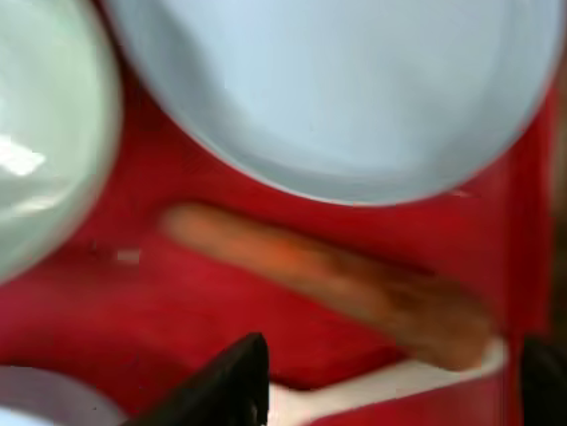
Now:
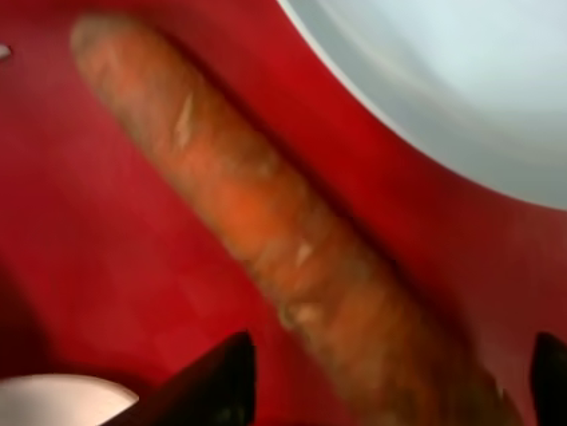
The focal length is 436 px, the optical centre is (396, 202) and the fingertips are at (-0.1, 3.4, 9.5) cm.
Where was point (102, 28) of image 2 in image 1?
[182, 210]
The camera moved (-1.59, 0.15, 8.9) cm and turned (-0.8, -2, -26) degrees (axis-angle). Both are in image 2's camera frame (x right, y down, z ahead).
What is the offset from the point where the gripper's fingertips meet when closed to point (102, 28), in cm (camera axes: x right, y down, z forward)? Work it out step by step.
Same point in image 1: (182, 210)
Lens distortion: small
Corrected for the turn = (182, 210) rotated by (0.8, 2, 26) degrees = (219, 114)
Parallax in x = 219 − 102 = 117 px
Pixels from centre = 219 − 396 = -177 px
Depth = (focal length × move right − pixels from centre × move ahead) ÷ parallax = (436 × (-1.59) − (-177) × 8.9) ÷ 117 = (-693.24 − (-1575.3)) ÷ 117 = 882.06 ÷ 117 = 7.5 cm
Right of the camera = (x − centre x) × depth ÷ focal length = (102 − 396) × 7.5 ÷ 436 = -5.1 cm
Down from the camera = (y − centre y) × depth ÷ focal length = (28 − 202) × 7.5 ÷ 436 = -3.0 cm
Offset = (right, down, depth) − fingertips = (-5.1, -3.0, 7.5) − (-0.1, 3.4, 9.5) = (-5.0, -6.4, -2.0) cm
Between the fingers? no
